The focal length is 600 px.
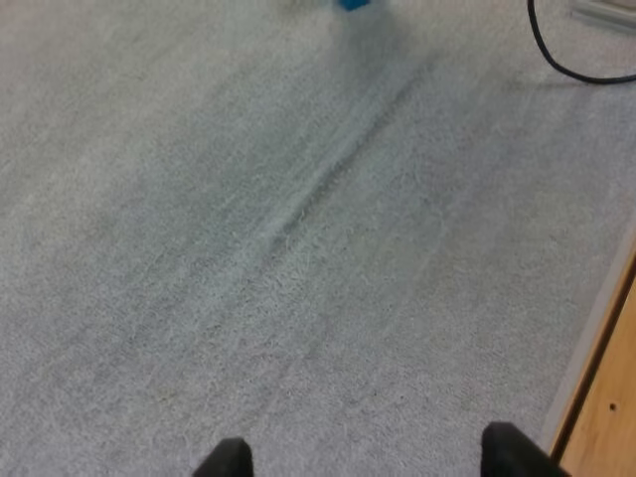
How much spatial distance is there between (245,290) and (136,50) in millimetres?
163

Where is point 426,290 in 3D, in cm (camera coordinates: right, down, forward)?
(4.3, 1.8, 26.9)

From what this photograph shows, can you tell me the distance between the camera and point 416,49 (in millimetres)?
346

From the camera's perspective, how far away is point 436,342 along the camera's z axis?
257mm

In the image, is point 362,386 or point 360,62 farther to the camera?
point 360,62

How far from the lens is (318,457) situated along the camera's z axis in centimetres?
23.3

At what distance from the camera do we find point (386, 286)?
0.270 metres

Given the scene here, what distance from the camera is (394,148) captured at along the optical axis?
309 mm

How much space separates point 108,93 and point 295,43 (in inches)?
4.20

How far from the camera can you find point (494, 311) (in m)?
0.264

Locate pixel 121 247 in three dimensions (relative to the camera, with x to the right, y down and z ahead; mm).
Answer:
(-97, -1, 281)

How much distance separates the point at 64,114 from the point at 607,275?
280mm

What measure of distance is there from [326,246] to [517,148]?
0.369 ft

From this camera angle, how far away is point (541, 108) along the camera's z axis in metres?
0.323

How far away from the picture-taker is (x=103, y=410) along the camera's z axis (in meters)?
0.244

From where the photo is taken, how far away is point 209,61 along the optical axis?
1.112 feet

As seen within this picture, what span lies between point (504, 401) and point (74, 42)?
296 mm

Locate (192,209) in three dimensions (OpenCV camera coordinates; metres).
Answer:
(-0.067, -0.019, 0.291)

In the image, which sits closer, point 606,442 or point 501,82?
point 606,442

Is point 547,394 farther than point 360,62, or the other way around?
point 360,62
